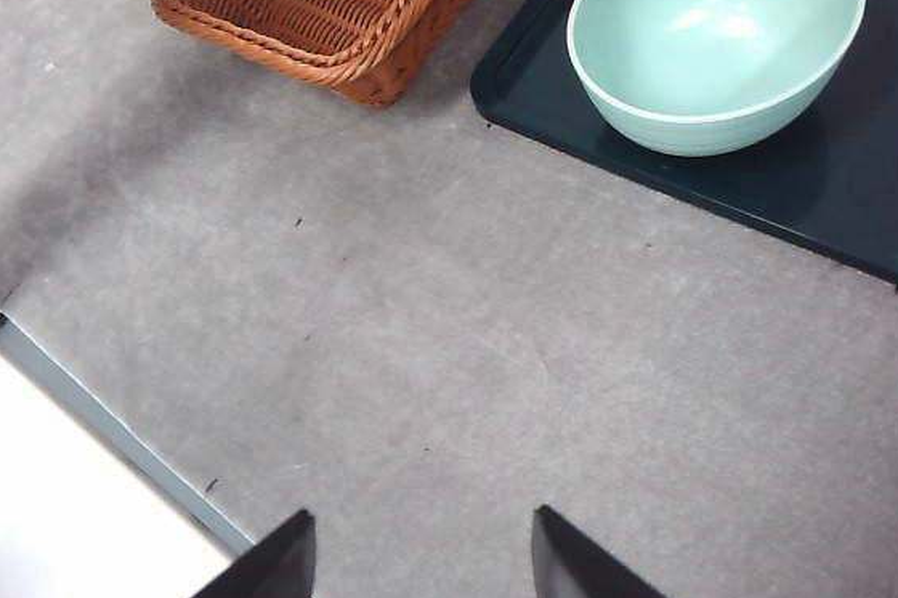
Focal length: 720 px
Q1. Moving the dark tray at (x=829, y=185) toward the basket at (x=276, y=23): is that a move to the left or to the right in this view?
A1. left

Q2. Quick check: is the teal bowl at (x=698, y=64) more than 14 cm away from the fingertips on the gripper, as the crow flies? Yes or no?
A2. yes

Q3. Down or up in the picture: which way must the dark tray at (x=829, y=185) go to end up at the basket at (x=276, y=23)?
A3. up

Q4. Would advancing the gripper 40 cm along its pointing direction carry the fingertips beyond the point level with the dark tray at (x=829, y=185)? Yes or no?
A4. yes

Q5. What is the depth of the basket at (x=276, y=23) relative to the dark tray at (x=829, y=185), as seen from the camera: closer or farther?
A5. farther

